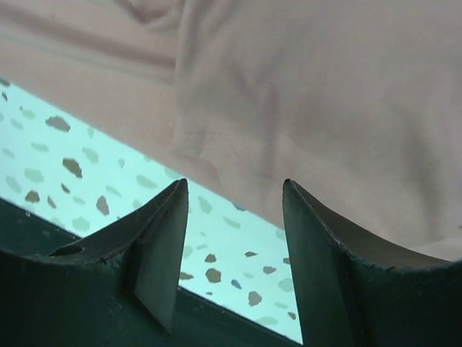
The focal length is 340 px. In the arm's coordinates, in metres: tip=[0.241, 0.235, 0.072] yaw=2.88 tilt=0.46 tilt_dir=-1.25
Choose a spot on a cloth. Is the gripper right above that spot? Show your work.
Cloth: pixel (332, 63)
Where the gripper would land: (264, 124)
Error right in the picture ≈ 0.034 m
Error up in the picture ≈ 0.041 m
Picture right, in the arm's axes = (cos(yaw), sin(yaw)) = (cos(2.88), sin(2.88)) = (-0.966, 0.259)
Picture up, in the arm's axes = (-sin(yaw), cos(yaw)) = (-0.259, -0.966)
Move = error right × picture right + error up × picture up = 0.034 × (-0.966, 0.259) + 0.041 × (-0.259, -0.966) = (-0.043, -0.031) m
New position = tip + move = (0.241, 0.235) + (-0.043, -0.031) = (0.198, 0.204) m
Length of the move = √((-0.043)² + (-0.031)²) = 0.053 m
Lined up (within 0.02 m)? 0.053 ≥ 0.02, so no
